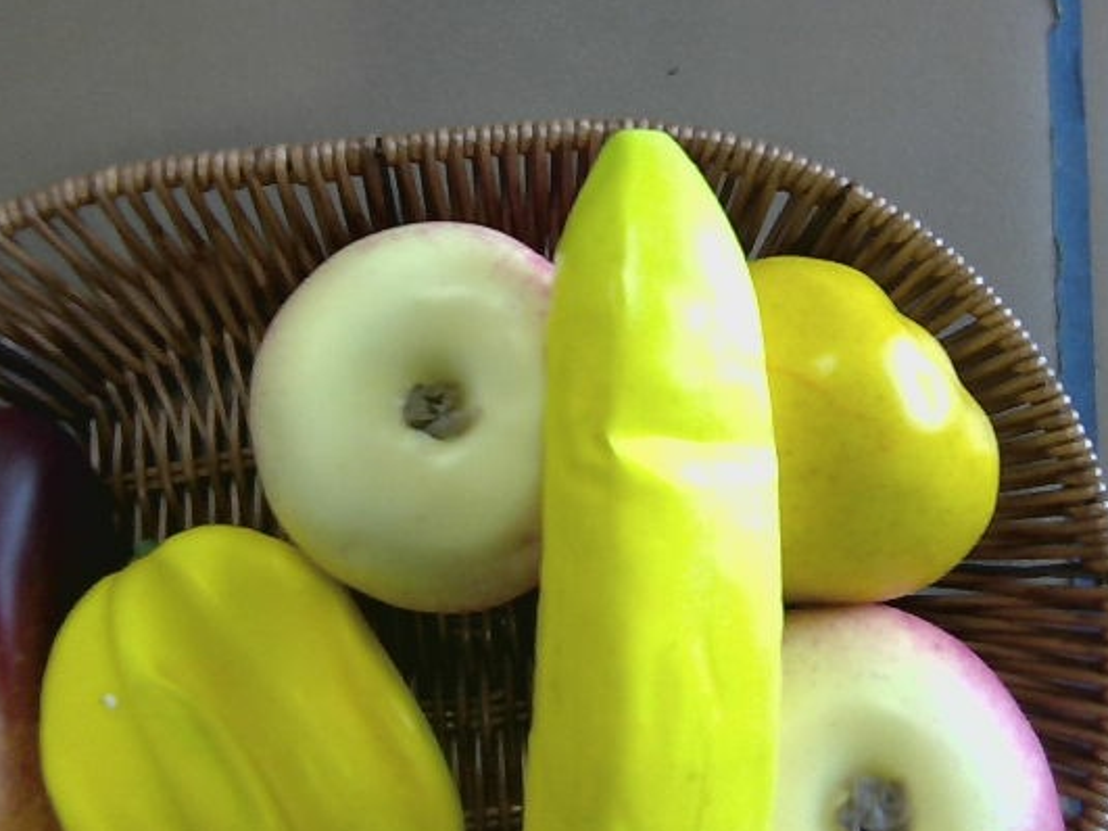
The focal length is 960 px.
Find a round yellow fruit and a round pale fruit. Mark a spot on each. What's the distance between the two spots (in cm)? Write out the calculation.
Round yellow fruit: at (885, 445), depth ≈ 17.8 cm
Round pale fruit: at (399, 368), depth ≈ 17.6 cm
Difference across the image ≈ 9.1 cm
Depth difference = 17.8 - 17.6 = 0.2 cm
Distance = sqrt(difference across the image^2 + depth difference^2) = sqrt(9.1^2 + 0.2^2) = 9.1 cm
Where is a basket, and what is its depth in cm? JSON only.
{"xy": [107, 301], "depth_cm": 23.4}
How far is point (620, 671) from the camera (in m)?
0.140
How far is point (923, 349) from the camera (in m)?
0.185
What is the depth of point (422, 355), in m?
0.177
